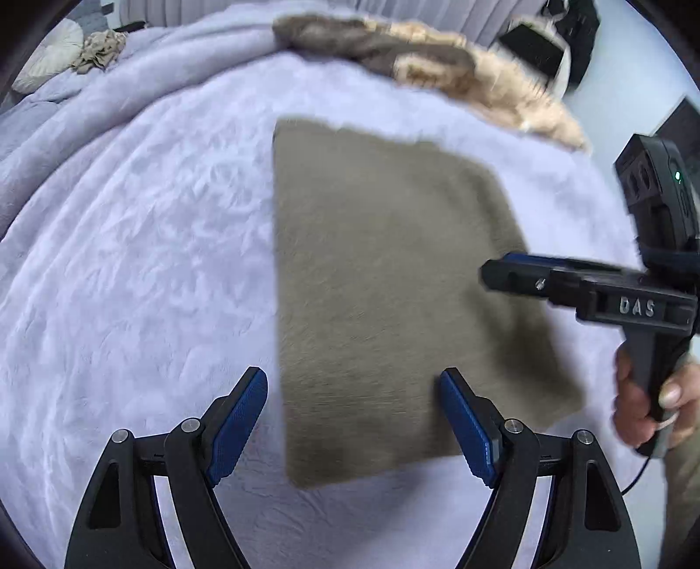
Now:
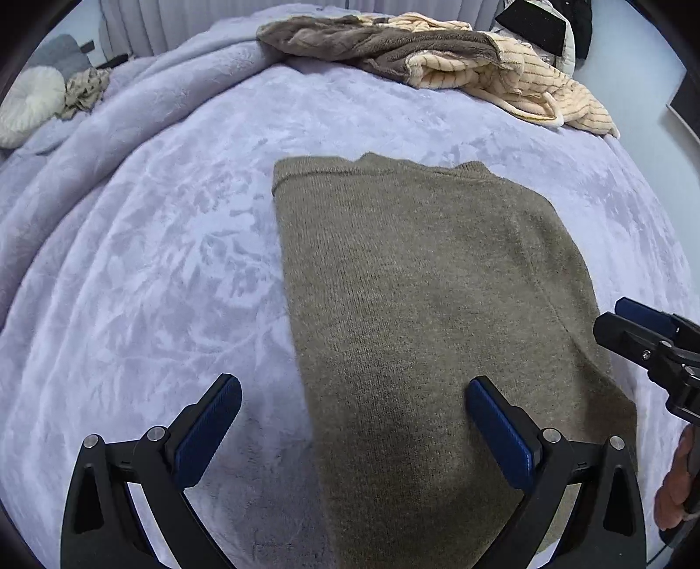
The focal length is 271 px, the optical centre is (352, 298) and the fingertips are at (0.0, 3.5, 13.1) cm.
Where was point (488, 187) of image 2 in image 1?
[437, 155]
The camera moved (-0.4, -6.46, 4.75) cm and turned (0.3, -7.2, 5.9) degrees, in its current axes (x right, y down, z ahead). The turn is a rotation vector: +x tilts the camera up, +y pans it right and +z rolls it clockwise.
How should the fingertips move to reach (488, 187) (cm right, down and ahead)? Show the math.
Match in image 1: (437, 155)
Lens distortion: too large to triangulate
Depth: about 16.8 cm
Right of the camera: about 10.0 cm
Down from the camera: about -8.2 cm
From the fingertips = (right, down, depth) - fingertips = (10.0, -8.2, 16.8) - (0.0, 3.5, 13.1) = (10.0, -11.7, 3.7) cm
Would the fingertips close on that exact spot? no
